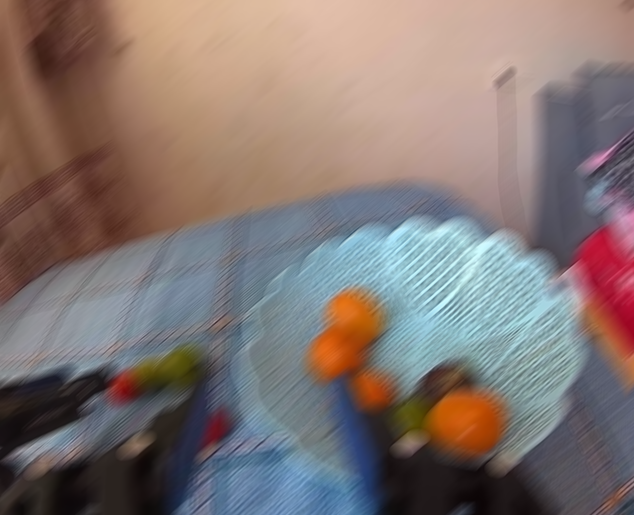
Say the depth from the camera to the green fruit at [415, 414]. Close to 15.6 centimetres.
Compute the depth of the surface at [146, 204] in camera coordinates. Roughly 111.2 centimetres.
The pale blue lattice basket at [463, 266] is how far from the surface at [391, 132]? That's roughly 97.1 centimetres.
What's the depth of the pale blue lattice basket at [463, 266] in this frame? Somewhere near 25.4 centimetres.
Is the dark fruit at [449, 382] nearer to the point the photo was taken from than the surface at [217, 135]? Yep.
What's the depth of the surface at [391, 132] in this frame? I'd estimate 109.8 centimetres.
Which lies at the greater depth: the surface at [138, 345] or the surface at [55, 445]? The surface at [138, 345] is further away.
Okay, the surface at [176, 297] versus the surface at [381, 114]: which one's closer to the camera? That's the surface at [176, 297].
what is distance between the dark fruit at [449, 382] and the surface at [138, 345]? Just about 27.9 centimetres.
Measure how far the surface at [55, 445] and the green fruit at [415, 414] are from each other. Somewhere around 29.1 centimetres.
